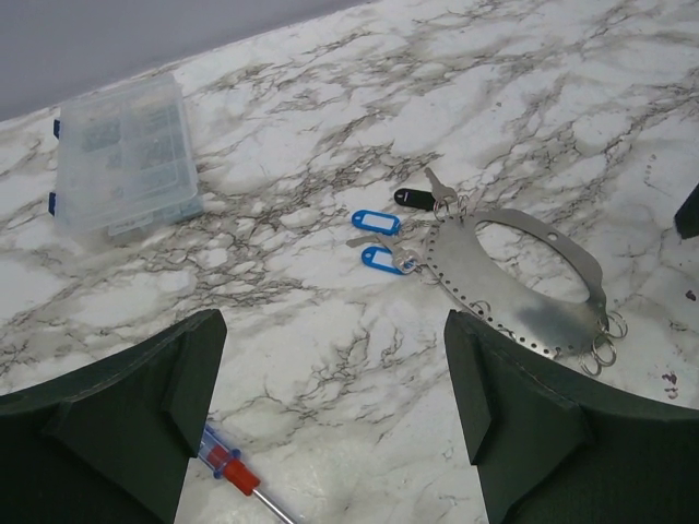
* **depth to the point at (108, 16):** 534 millimeters.
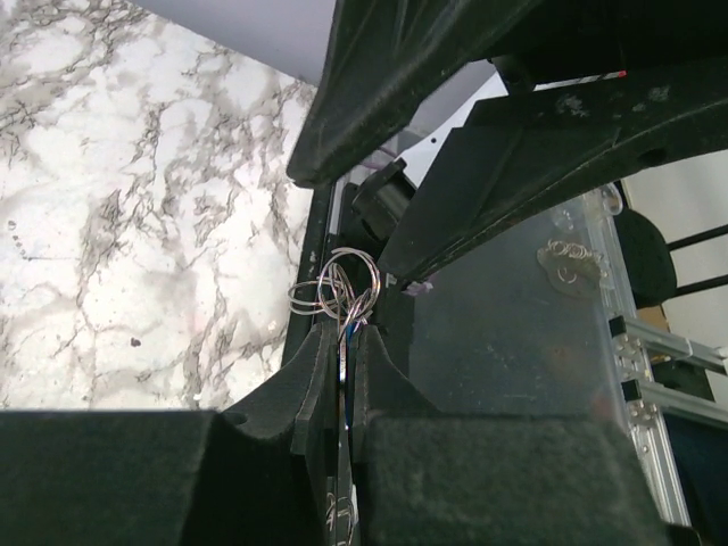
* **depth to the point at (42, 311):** 389 millimeters.
